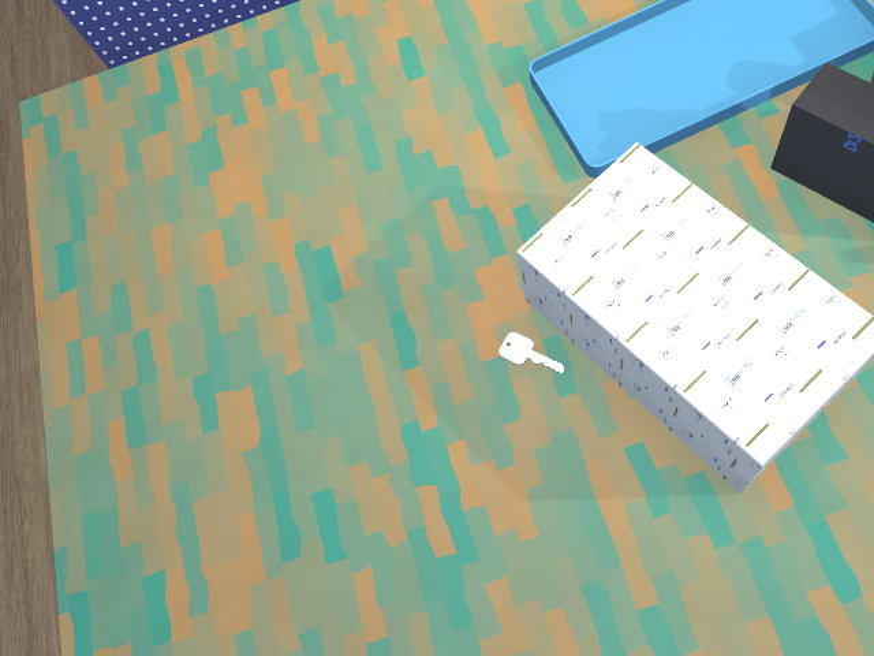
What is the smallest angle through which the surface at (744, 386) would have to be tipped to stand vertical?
90 deg.
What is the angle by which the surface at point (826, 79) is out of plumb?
90 deg.
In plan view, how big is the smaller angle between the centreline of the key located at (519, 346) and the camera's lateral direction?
31 deg.
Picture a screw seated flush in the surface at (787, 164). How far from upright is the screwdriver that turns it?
90 deg.
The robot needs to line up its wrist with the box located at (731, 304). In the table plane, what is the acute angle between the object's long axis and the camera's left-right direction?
48 deg.
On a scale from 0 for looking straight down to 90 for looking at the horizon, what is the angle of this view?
25 deg.
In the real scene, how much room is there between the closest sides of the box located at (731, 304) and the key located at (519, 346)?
19 millimetres.
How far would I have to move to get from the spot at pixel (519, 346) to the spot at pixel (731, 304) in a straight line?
172 millimetres.
